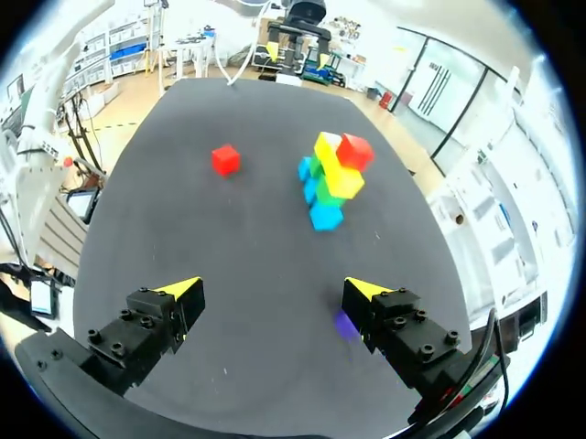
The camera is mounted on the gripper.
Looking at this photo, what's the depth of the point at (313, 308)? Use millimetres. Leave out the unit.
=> 196
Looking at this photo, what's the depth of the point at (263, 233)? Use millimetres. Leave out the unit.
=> 237
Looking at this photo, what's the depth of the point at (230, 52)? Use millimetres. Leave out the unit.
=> 2736
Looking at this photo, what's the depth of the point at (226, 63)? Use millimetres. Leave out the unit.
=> 2911
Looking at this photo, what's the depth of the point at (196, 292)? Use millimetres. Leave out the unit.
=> 91
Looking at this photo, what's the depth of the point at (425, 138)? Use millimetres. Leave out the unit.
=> 2736
